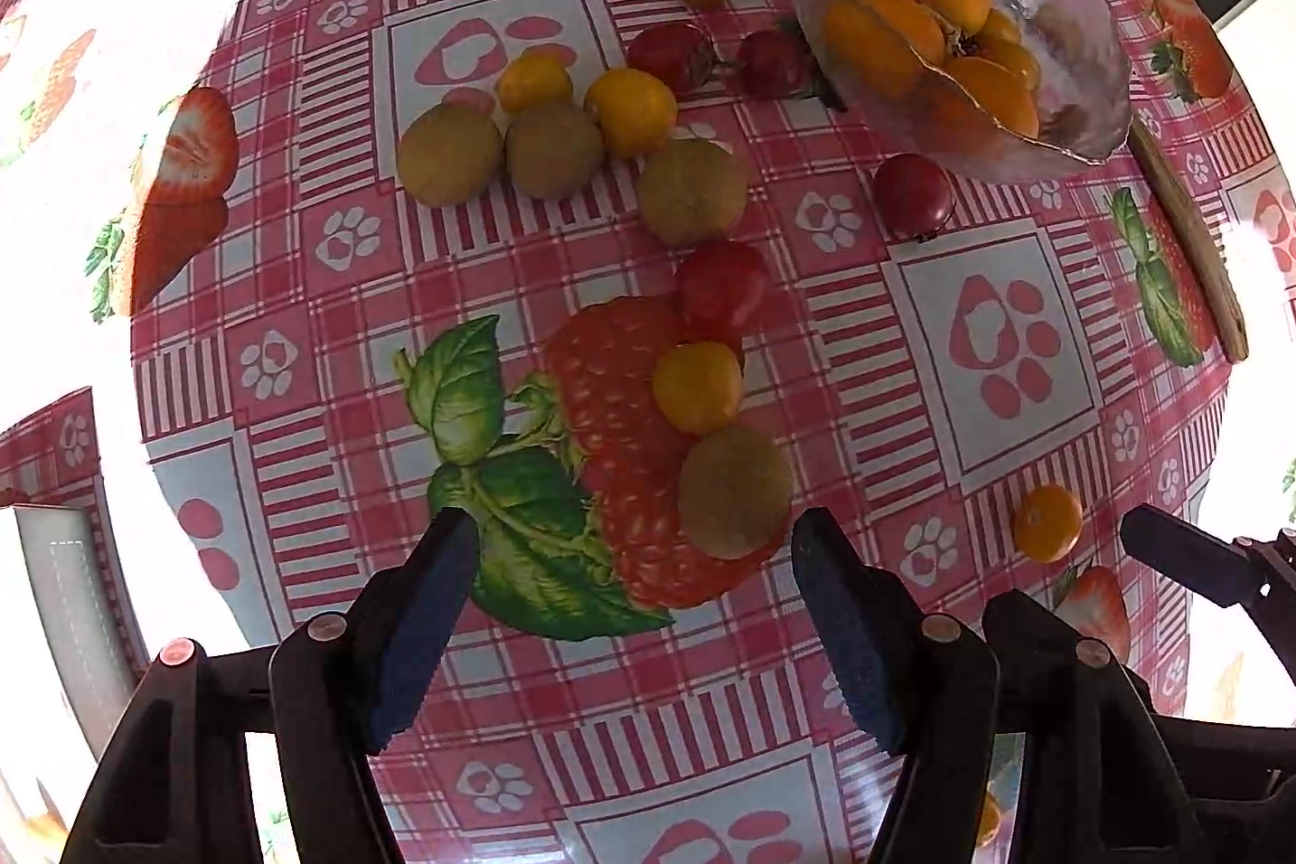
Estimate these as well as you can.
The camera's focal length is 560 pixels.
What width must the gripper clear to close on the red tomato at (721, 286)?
1.9 cm
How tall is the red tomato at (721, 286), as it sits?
1.7 cm
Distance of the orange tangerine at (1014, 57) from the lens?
14.2 cm
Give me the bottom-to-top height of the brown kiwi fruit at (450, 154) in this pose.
2.4 cm
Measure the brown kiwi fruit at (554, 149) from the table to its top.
2.0 cm
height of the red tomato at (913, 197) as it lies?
2.0 cm
